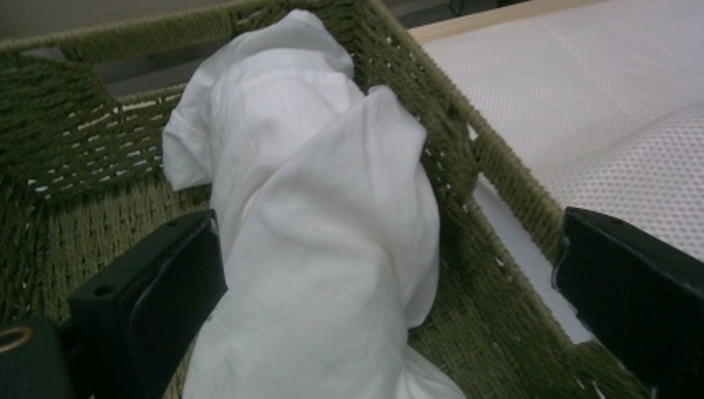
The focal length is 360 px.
1. please estimate depth for the cloth located at x=332, y=206
about 6.4 inches
2. Depth check: which is nearer the camera, the surface at x=85, y=127 or the surface at x=640, y=85?
the surface at x=85, y=127
3. State how much farther from the camera the surface at x=160, y=213 is than the surface at x=198, y=278.
about 7.0 inches
4. Not the pixel distance, the real one: how far is the cloth located at x=332, y=206 from the surface at x=563, y=127?
about 9.8 inches
